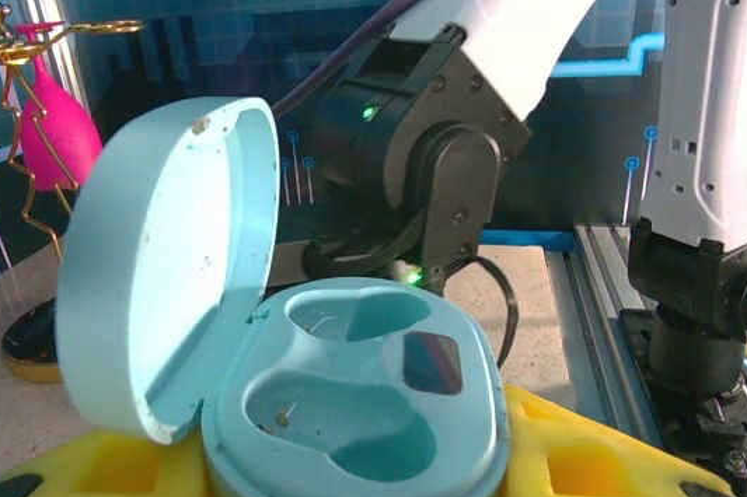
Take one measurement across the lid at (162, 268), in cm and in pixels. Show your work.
True span ≈ 4.1 cm
Endpoints: (118, 429), (210, 98)
Apparent span = √((210 - 118)² + (429 - 98)²) = 344 px
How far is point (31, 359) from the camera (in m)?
0.508
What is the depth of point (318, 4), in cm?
69.1
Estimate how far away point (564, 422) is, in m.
0.074
